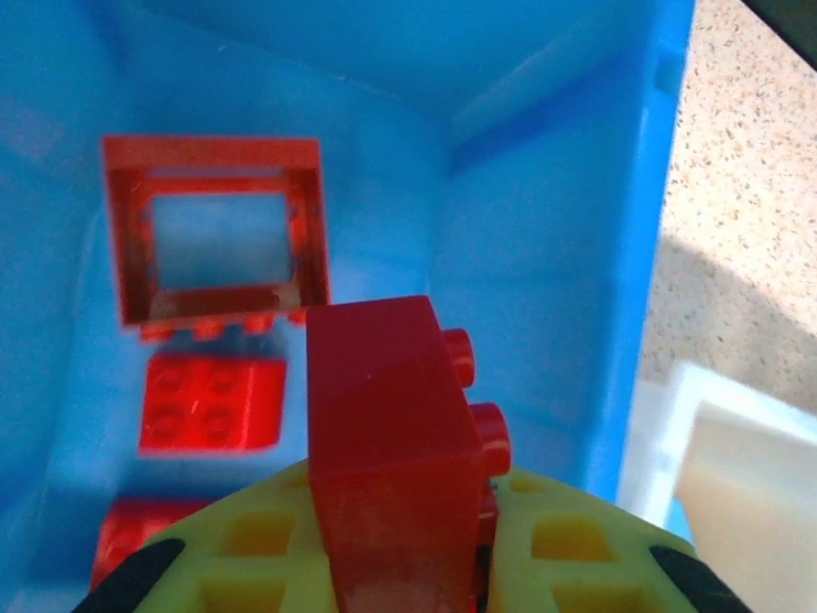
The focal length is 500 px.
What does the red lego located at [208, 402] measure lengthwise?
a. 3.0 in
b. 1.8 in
b
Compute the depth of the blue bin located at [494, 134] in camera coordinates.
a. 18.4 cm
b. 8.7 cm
a
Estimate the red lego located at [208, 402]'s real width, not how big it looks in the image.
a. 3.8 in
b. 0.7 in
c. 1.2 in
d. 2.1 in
c
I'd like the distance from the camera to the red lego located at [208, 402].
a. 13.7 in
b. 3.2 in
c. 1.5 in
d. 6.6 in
d
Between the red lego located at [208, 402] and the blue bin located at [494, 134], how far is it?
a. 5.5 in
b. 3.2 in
a
